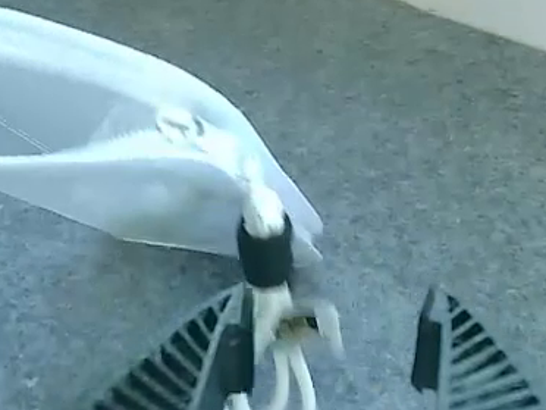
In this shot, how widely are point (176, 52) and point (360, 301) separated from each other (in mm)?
265

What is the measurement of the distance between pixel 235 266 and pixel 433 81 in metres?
0.203

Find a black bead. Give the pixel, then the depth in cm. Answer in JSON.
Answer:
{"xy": [263, 249], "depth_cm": 18.8}

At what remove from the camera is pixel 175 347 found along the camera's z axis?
0.110 metres

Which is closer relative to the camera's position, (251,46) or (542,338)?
(542,338)

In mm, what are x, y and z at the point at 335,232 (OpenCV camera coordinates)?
(35, 16, 374)

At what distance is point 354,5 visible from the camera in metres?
0.533

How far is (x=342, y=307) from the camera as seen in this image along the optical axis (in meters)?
0.339

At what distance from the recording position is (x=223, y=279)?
35.8cm

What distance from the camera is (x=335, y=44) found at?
0.498 m

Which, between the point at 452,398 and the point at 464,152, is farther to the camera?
the point at 464,152

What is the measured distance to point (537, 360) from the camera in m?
0.310

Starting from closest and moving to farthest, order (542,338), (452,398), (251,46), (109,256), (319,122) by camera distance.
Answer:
1. (452,398)
2. (542,338)
3. (109,256)
4. (319,122)
5. (251,46)

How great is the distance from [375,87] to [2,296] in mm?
269

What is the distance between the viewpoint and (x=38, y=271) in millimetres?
374

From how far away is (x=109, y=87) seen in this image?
188mm

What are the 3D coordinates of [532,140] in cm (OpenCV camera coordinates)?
(16.4, -4.1, 41.0)

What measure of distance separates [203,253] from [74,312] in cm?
7.3
